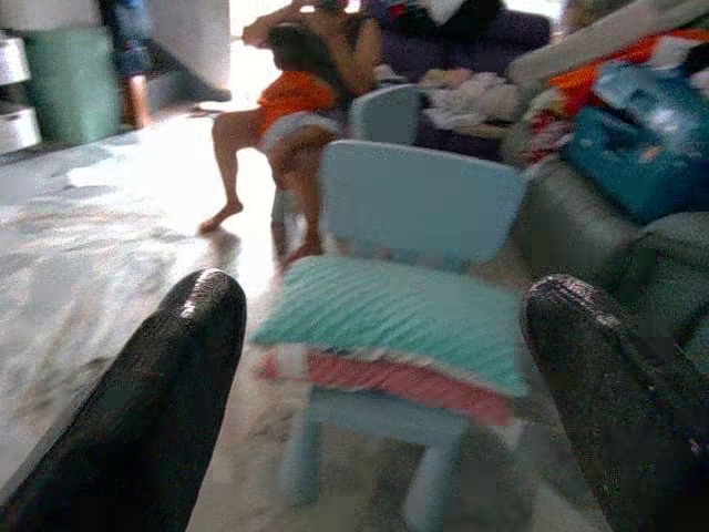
The actual distance between the point at (506, 204) and the point at (424, 298) is close to 25 centimetres.
The point at (615, 458) and the point at (452, 460) are 81 centimetres apart.
Comparing how far the point at (36, 392) and the point at (584, 357) are from the camera, the nearer is the point at (584, 357).
The extra depth of the point at (424, 298) over the point at (615, 458) is 68 centimetres.
Looking through the camera, the point at (691, 128) is about 100 centimetres away.
